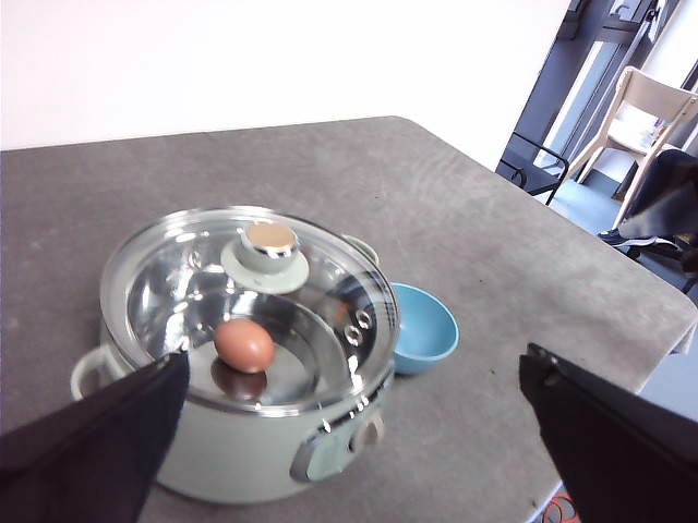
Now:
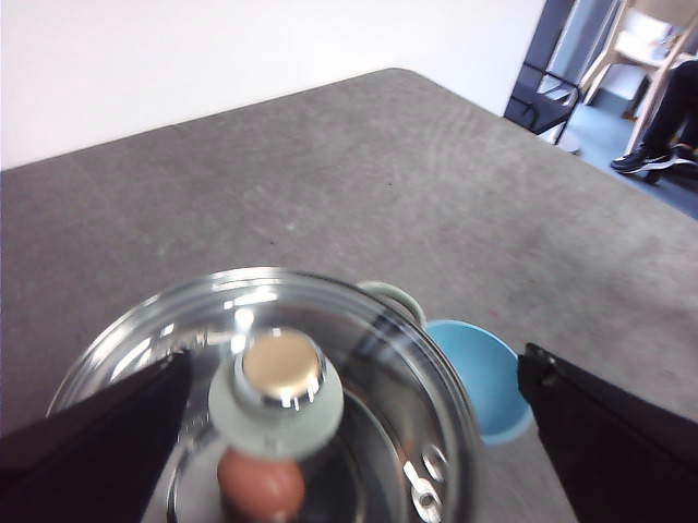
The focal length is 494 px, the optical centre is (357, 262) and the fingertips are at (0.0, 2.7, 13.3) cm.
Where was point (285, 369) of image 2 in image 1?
[272, 240]
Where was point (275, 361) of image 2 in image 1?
[267, 235]
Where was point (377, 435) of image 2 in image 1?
[327, 335]
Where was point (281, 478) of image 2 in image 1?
[259, 342]
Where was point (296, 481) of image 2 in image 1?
[268, 346]
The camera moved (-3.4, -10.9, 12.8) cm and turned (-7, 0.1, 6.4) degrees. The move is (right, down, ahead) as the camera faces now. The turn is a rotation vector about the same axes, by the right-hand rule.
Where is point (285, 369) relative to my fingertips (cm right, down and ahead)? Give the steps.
Match in image 1: (272, 240)
Lens distortion: small
With the camera's turn undone = (272, 240) rotated by (7, -0.1, -6.4) degrees = (265, 189)
Parallax in y = 189 - 369 = -180 px
Pixels from centre = 189 - 262 = -73 px
Depth = (focal length · move down - pixels from centre · move ahead) / parallax = (494 · (-10.9) - (-73) · 12.8) / (-180) = (-5384.6 - (-934.4)) / (-180) = -4450.2 / (-180) = 24.7 cm
Right of the camera = (x - centre x) · depth / focal length = (285 - 357) · 24.7 / 494 = -3.6 cm
Down from the camera = (y - centre y) · depth / focal length = (369 - 262) · 24.7 / 494 = 5.4 cm
Offset = (right, down, depth) - fingertips = (-3.6, 5.4, 24.7) - (0.0, 2.7, 13.3) = (-3.6, 2.7, 11.4) cm
Between the fingers? no
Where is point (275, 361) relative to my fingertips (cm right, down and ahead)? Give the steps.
Match in image 1: (267, 235)
Lens distortion: small
With the camera's turn undone = (267, 235) rotated by (7, -0.1, -6.4) degrees = (259, 184)
Parallax in y = 184 - 361 = -177 px
Pixels from centre = 184 - 262 = -78 px
Depth = (focal length · move down - pixels from centre · move ahead) / parallax = (494 · (-10.9) - (-78) · 12.8) / (-177) = (-5384.6 - (-998.4)) / (-177) = -4386.2 / (-177) = 24.8 cm
Right of the camera = (x - centre x) · depth / focal length = (275 - 357) · 24.8 / 494 = -4.1 cm
Down from the camera = (y - centre y) · depth / focal length = (361 - 262) · 24.8 / 494 = 5.0 cm
Offset = (right, down, depth) - fingertips = (-4.1, 5.0, 24.8) - (0.0, 2.7, 13.3) = (-4.1, 2.3, 11.5) cm
Between the fingers? no
